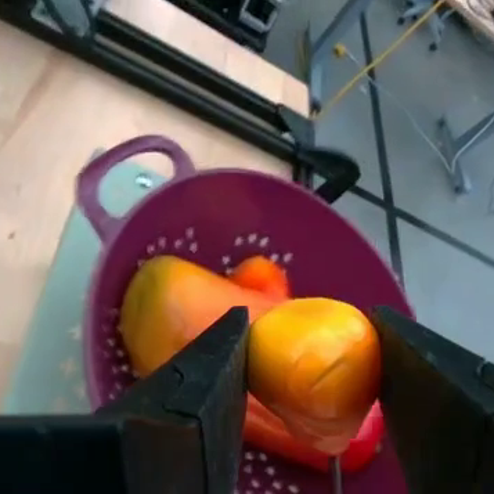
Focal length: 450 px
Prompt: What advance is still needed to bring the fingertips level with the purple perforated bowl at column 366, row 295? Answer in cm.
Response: 10.5 cm in the pointing direction.

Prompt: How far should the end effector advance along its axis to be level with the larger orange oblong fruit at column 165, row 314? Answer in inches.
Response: 1.9 in.

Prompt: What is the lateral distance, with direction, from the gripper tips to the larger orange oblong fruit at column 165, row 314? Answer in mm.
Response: 47 mm left, approximately.

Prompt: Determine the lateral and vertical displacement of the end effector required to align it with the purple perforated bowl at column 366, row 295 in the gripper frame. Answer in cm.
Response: It's 4.0 cm right and 4.6 cm down in the gripper's frame.

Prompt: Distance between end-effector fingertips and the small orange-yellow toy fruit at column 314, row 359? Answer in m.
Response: roughly 0.021 m

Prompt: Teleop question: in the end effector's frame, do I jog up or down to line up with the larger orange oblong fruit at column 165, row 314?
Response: Move the gripper down.

